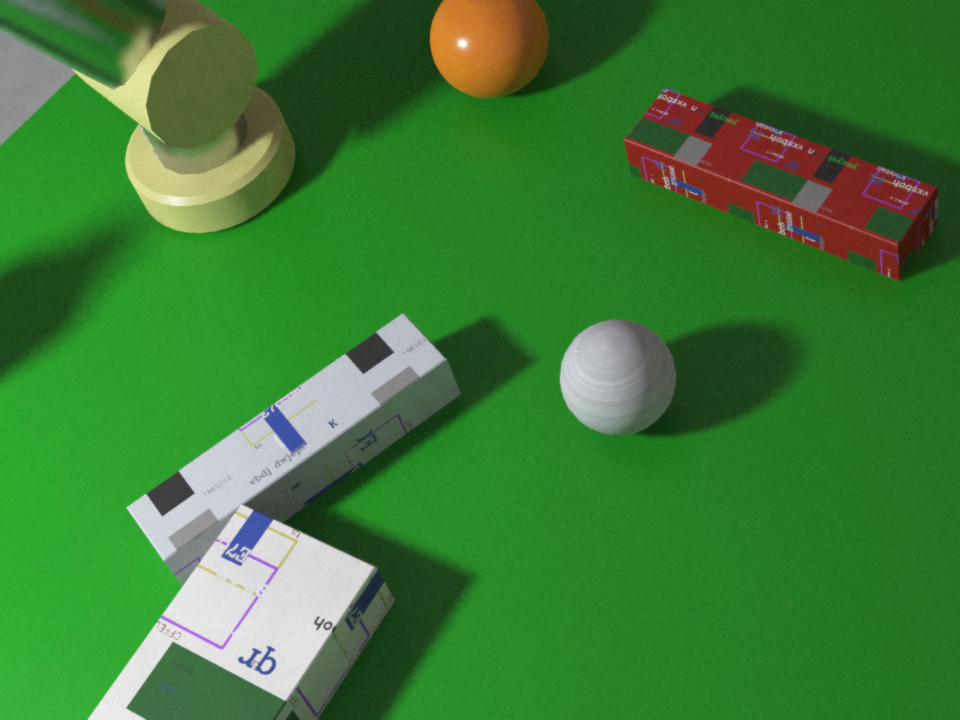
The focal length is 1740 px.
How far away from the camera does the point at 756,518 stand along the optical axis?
0.912m

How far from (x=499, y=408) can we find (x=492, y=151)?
195 millimetres

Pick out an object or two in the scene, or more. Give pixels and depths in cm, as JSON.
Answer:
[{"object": "ball", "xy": [617, 377], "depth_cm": 91.2}]

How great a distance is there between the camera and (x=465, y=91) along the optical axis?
3.614 feet

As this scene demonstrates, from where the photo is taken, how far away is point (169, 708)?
34.49 inches

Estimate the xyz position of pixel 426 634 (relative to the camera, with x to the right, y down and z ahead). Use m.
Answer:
(-0.028, 0.144, 0.914)

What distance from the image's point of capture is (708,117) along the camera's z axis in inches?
40.64

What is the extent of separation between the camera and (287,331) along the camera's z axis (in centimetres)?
105.0

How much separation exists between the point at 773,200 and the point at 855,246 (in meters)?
0.053

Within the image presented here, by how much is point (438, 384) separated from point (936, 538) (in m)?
0.283

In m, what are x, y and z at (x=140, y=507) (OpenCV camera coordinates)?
(-0.186, 0.081, 0.953)

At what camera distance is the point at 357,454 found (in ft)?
3.194

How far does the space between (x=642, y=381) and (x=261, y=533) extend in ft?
0.713

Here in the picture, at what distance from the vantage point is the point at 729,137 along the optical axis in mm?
1020

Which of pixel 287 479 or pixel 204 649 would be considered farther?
pixel 287 479

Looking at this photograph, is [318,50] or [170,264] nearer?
[170,264]

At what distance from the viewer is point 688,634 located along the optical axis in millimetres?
883

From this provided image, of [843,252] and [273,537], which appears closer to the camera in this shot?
[273,537]
